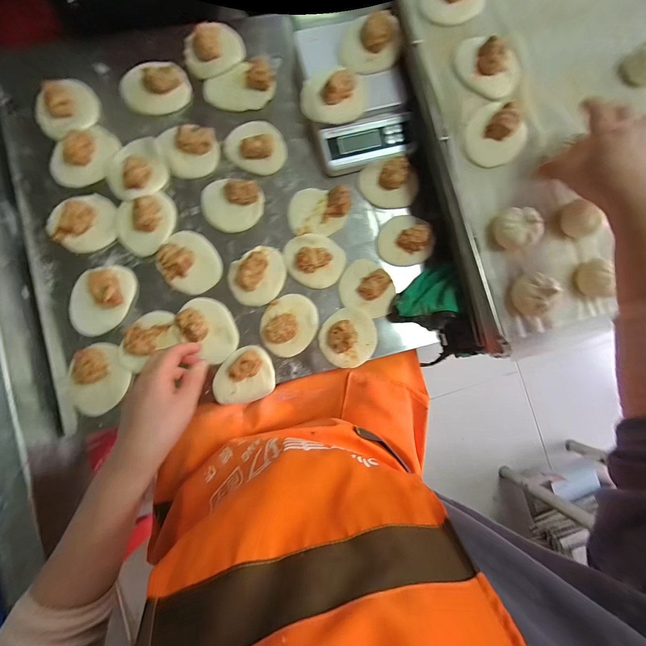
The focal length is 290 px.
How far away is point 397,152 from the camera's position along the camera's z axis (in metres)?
0.46

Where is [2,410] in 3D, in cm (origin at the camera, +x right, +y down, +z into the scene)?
(-40.9, 11.1, 36.5)

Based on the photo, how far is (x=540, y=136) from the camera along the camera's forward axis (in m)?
0.42

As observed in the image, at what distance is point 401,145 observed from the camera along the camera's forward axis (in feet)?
1.52

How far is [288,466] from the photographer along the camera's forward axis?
11.17 inches

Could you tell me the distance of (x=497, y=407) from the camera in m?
1.34

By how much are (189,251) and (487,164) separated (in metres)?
0.45

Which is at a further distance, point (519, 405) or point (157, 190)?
point (519, 405)

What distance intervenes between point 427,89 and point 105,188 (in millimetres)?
499

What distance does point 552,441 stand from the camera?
1246mm

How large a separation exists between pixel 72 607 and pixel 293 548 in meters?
0.21

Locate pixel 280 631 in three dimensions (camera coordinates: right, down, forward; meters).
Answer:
(-0.024, 0.176, 0.163)

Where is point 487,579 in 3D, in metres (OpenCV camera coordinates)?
(0.114, 0.178, 0.199)

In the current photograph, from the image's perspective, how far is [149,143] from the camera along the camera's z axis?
441 millimetres

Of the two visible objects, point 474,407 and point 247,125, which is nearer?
point 247,125

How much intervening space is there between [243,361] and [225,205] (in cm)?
24.3

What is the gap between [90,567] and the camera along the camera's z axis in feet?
0.85

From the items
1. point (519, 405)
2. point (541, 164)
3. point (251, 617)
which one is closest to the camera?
point (251, 617)

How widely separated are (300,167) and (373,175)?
12.0 cm

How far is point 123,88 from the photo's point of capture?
1.429 feet

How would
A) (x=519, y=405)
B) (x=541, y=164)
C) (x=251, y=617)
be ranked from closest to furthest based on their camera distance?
(x=251, y=617) < (x=541, y=164) < (x=519, y=405)

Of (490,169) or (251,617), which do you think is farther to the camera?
(490,169)

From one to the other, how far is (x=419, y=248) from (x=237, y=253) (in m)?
0.29
